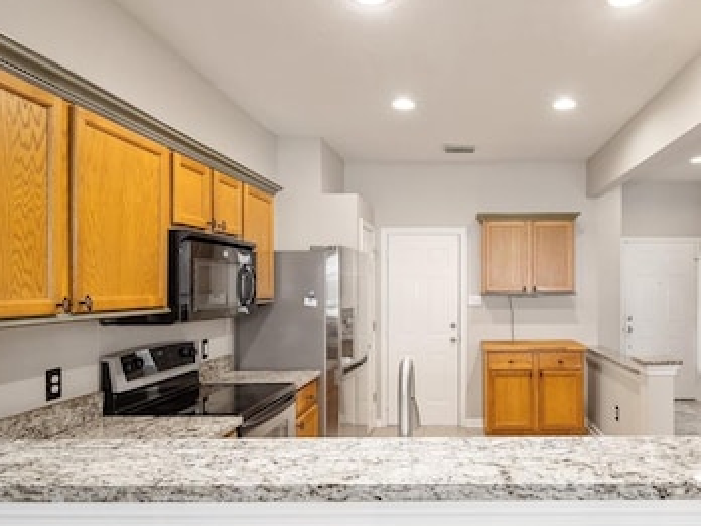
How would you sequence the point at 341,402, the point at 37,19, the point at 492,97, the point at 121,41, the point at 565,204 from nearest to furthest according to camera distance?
1. the point at 37,19
2. the point at 121,41
3. the point at 492,97
4. the point at 341,402
5. the point at 565,204

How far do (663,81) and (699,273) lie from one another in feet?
12.8

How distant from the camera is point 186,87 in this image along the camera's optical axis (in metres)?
3.30

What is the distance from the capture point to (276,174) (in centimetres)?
481

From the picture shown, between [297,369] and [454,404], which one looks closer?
[297,369]

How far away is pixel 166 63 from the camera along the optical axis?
3095 millimetres

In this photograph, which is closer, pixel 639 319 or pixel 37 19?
pixel 37 19

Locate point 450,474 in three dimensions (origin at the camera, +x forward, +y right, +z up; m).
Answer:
(0.92, 0.18, -0.37)

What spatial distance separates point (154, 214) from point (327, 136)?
239 cm

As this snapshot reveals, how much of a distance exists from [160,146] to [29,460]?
182cm

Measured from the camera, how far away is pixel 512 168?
541 cm

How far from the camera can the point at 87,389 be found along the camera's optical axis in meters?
2.66

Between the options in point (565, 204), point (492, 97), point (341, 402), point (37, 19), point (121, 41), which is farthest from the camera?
point (565, 204)

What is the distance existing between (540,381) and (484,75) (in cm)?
294

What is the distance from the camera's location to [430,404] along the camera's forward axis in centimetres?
549

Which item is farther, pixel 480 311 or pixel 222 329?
pixel 480 311

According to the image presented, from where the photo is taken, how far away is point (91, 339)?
2.71 m

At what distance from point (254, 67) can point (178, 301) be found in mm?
1442

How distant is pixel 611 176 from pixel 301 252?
2641mm

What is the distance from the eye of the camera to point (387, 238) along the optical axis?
18.6 ft

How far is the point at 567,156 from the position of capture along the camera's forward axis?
505 centimetres

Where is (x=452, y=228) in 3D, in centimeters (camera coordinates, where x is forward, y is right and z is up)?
(551, 108, 35)

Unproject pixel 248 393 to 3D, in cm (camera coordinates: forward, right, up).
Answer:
(314, -52, -72)
